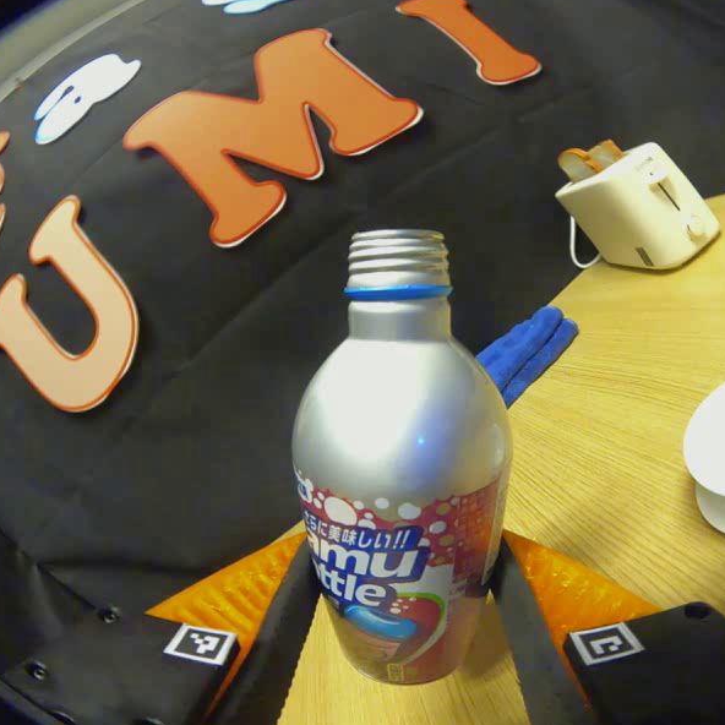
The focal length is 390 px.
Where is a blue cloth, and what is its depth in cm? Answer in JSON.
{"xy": [519, 355], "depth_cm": 44.9}
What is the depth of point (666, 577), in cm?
13.9
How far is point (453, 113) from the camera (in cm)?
48.5
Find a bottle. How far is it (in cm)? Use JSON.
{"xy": [399, 426], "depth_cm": 8.5}
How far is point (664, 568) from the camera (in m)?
0.145
